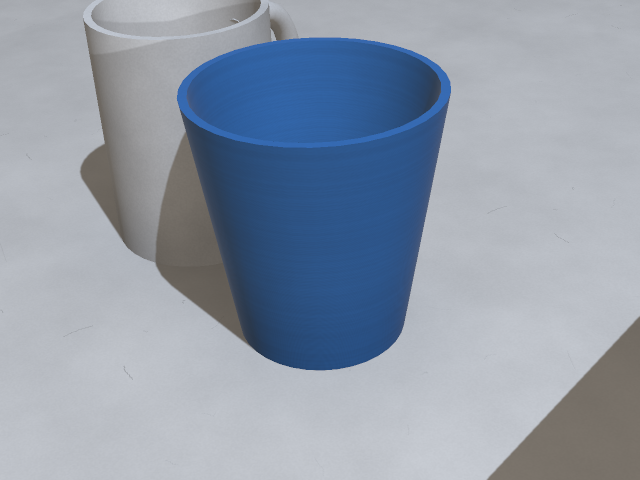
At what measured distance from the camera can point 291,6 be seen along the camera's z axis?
0.64 m

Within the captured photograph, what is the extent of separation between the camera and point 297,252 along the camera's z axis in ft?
0.93

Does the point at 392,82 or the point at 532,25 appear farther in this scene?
the point at 532,25

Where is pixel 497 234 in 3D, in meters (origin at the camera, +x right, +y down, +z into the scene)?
(0.074, -0.002, 0.387)

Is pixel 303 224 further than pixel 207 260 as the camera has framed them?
No

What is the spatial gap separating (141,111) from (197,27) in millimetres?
67

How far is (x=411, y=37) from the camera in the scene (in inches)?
22.96

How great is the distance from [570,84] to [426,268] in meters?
0.20

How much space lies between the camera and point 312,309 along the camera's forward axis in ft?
0.98

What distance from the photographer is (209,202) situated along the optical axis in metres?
0.30

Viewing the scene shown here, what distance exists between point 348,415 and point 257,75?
0.12m

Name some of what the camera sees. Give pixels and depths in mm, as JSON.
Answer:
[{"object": "cup", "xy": [320, 203], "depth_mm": 271}]

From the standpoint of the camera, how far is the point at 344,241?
0.28m

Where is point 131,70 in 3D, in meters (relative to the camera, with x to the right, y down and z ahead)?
(-0.067, -0.060, 0.332)

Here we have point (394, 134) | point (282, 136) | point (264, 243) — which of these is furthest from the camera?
point (282, 136)

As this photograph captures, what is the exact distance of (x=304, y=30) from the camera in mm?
600

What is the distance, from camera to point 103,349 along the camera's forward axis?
33.2 centimetres

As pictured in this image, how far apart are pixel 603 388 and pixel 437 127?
104mm
